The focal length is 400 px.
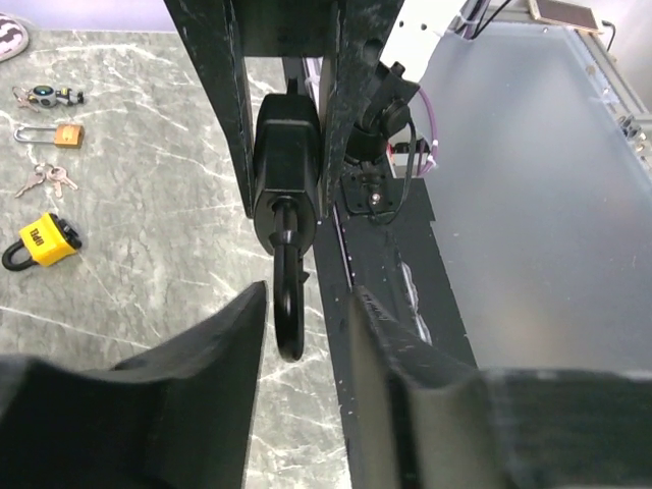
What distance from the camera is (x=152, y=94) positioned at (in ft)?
1.753

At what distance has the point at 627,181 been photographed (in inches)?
23.42

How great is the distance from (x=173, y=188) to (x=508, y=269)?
42.0 cm

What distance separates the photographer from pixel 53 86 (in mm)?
515

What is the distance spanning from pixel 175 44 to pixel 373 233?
1.341 ft

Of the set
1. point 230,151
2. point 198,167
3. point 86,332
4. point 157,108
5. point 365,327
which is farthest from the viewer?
point 157,108

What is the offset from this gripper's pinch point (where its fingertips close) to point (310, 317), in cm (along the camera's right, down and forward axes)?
(-1.0, 5.8, 28.1)

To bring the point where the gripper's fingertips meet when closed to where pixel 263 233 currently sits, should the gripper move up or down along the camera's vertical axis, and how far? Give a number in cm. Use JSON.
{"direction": "up", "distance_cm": 2.3}

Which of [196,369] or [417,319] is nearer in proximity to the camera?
[196,369]

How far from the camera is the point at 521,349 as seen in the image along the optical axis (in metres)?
0.447

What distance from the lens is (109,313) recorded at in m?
0.401

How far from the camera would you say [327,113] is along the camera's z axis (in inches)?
6.09

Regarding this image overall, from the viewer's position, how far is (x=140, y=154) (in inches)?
19.24

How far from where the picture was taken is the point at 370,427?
0.277ft

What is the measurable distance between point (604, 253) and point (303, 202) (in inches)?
21.15

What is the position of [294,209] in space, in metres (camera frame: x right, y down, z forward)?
(-0.011, -0.014, 0.151)

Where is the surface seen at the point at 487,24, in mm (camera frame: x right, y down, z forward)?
(296, -404, 718)

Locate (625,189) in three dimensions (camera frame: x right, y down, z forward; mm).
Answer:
(447, -85, 587)

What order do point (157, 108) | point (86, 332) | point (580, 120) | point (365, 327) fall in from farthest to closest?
point (580, 120)
point (157, 108)
point (86, 332)
point (365, 327)

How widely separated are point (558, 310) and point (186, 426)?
0.515 meters

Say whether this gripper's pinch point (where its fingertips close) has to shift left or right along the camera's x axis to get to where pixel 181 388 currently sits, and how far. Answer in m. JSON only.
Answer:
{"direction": "left", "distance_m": 0.017}

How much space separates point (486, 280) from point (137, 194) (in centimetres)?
42.8

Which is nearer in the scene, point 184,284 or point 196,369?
point 196,369

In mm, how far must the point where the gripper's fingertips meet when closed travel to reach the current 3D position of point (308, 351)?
280

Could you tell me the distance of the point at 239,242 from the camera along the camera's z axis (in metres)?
0.457

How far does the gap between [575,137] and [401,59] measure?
1.303ft

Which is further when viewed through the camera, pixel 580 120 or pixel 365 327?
pixel 580 120
